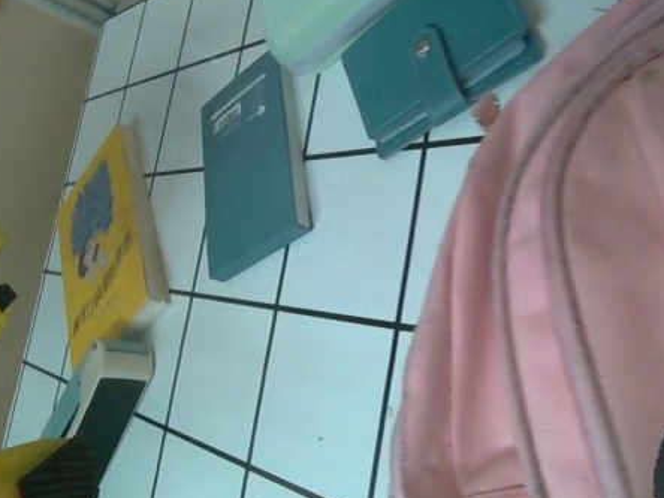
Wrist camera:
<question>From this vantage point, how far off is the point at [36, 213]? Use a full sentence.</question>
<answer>The point at [36, 213] sits 69.9cm from the camera.</answer>
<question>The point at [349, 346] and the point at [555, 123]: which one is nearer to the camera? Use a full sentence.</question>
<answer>Depth-wise, of the point at [349, 346] and the point at [555, 123], the nearer is the point at [555, 123].</answer>
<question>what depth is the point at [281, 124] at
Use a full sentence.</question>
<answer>The depth at the point at [281, 124] is 39.6cm.</answer>
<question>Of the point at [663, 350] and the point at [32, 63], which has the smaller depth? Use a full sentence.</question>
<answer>In the comparison between the point at [663, 350] and the point at [32, 63], the closer to the camera is the point at [663, 350].</answer>
